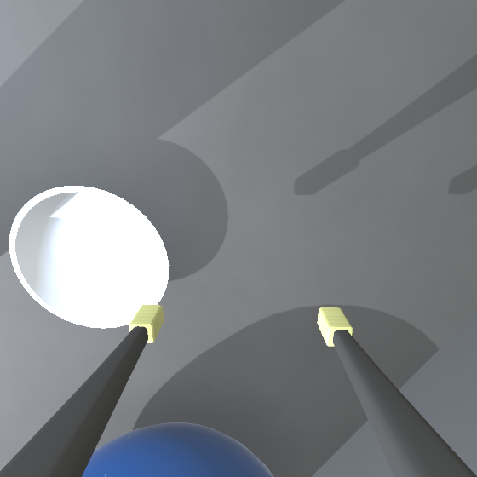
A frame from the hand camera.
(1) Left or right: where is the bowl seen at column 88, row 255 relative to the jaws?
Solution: Left.
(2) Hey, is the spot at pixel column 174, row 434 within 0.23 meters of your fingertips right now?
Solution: Yes.
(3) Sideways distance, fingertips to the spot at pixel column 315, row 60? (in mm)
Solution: 35 millimeters to the right.
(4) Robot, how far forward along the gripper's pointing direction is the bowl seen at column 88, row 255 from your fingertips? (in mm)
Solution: 44 millimeters.
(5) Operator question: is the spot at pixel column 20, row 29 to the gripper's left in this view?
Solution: Yes.
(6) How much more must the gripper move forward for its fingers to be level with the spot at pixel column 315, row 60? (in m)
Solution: 0.045 meters.
